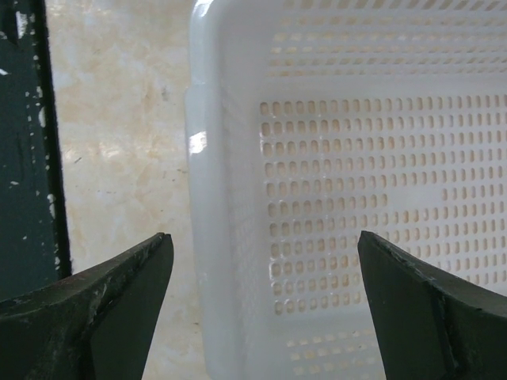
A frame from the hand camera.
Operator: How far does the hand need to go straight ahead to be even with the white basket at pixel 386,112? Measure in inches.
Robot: Roughly 6.2 in ahead of the tips.
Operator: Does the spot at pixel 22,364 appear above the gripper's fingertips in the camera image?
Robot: No.
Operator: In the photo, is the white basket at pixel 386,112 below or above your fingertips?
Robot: In the photo, the white basket at pixel 386,112 is above the fingertips.
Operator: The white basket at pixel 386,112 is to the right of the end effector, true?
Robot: yes
